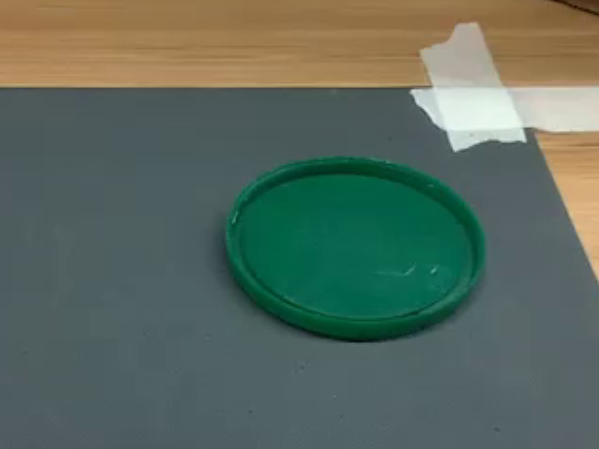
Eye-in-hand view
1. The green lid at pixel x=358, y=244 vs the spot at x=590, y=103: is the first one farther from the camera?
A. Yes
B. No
B
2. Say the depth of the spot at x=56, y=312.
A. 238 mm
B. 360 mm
B
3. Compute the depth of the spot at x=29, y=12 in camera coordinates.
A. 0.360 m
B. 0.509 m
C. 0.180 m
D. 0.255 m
B
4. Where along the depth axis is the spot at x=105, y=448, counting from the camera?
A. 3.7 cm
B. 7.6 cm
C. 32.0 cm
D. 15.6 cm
C
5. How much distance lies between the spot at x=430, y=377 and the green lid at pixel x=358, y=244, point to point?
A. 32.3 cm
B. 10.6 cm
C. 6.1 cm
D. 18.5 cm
C
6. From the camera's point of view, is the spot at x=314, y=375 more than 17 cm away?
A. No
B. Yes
B
